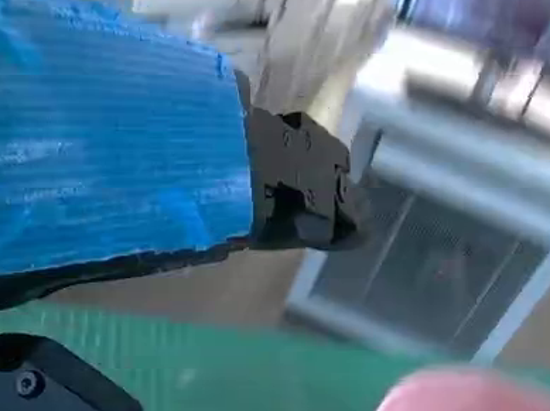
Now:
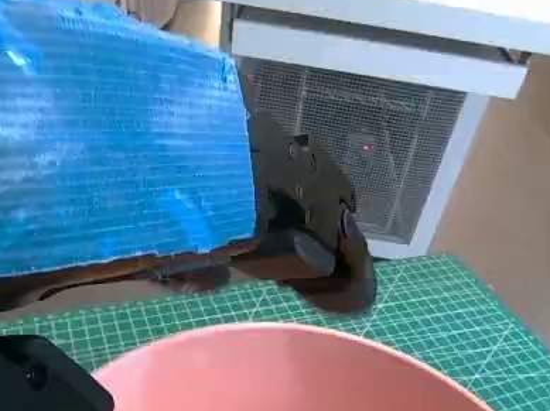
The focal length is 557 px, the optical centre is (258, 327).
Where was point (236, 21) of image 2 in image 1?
[376, 145]
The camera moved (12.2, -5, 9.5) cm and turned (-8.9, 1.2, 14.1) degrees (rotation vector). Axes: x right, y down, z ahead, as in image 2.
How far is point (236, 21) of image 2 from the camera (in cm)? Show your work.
Match in image 1: (376, 145)
Lens distortion: small
With the camera's turn undone = (376, 145) rotated by (8.9, -1.2, -14.1) degrees = (310, 21)
Parallax in x = 310 − 236 = 74 px
Pixels from centre = 310 − 258 = 52 px
Depth = (focal length × move right − pixels from centre × move ahead) / parallax = (557 × 12.2 − 52 × 9.5) / 74 = (6795.4 − 494) / 74 = 6301.4 / 74 = 85.2 cm
